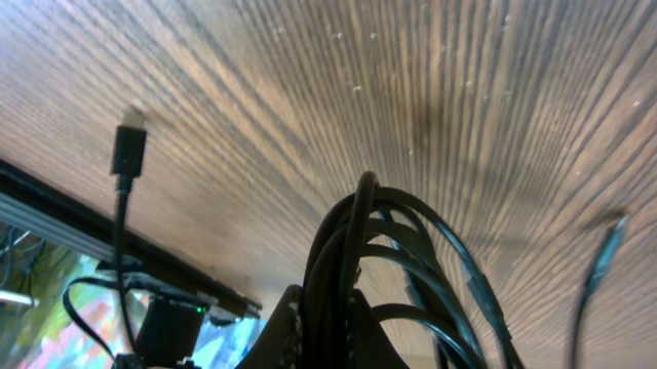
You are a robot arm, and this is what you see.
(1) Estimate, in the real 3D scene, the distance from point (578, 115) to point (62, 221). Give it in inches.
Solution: 12.5 in
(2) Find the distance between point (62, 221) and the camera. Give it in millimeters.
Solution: 245 mm
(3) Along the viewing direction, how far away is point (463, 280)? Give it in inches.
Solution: 10.9 in
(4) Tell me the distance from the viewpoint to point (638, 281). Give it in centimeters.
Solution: 22.9 cm
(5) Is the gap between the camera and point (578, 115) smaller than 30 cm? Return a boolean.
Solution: true
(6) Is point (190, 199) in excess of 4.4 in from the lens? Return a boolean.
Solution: true
